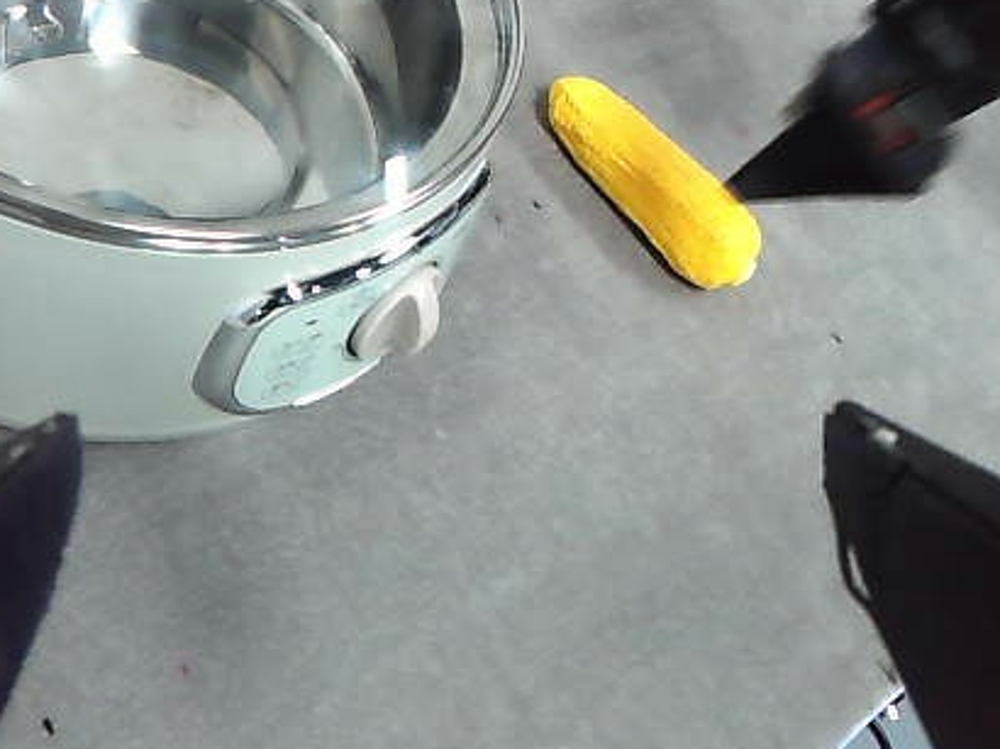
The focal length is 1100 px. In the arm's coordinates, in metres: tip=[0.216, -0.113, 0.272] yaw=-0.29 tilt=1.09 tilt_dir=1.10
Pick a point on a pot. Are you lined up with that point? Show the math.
Pot: pixel (120, 42)
Where the gripper would land if lowered vertically: below the image
Error right in the image ~ -0.072 m
Error up in the image ~ 0.300 m
Image right, in the arm's axes = (cos(yaw), sin(yaw)) = (cos(-0.29), sin(-0.29)) = (0.958, -0.286)
Image up, in the arm's axes = (-sin(yaw), cos(yaw)) = (0.286, 0.958)
Move = error right * image right + error up * image up = -0.072 * (0.958, -0.286) + 0.300 * (0.286, 0.958) = (0.017, 0.308) m
New position = tip + move = (0.216, -0.113) + (0.017, 0.308) = (0.233, 0.195) m
Distance to move = sqrt(0.017**2 + 0.308**2) = 0.308 m
Lined up (within 0.02 m)? 0.308 >= 0.02, so no
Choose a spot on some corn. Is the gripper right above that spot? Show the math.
Corn: pixel (706, 232)
Where the gripper would land if lowered vertically: below the image
Error right in the image ~ 0.201 m
Error up in the image ~ 0.264 m
Image right, in the arm's axes = (cos(yaw), sin(yaw)) = (cos(-0.29), sin(-0.29)) = (0.958, -0.286)
Image up, in the arm's axes = (-sin(yaw), cos(yaw)) = (0.286, 0.958)
Move = error right * image right + error up * image up = 0.201 * (0.958, -0.286) + 0.264 * (0.286, 0.958) = (0.268, 0.195) m
New position = tip + move = (0.216, -0.113) + (0.268, 0.195) = (0.484, 0.082) m
Distance to move = sqrt(0.268**2 + 0.195**2) = 0.331 m
Lined up (within 0.02 m)? 0.331 >= 0.02, so no
